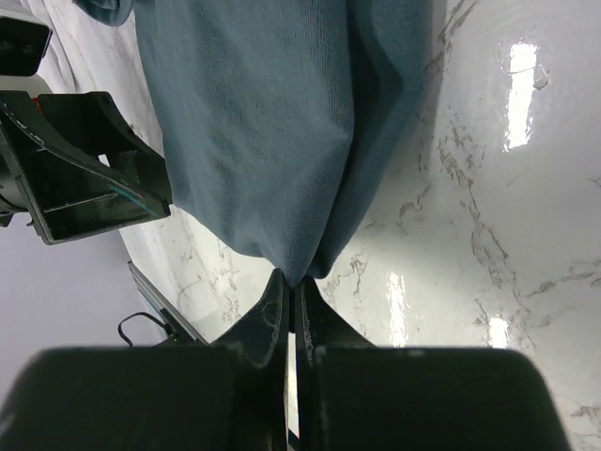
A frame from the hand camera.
camera to the spot at <260, 288> distance pls
No need to be exact. About 29 cm.
How far is the spot at <482, 237> from me, looking through this camera? No need to be exact. About 12 cm.
Depth estimate for the spot at <194, 109>, please. No need to be exact. About 21 cm.
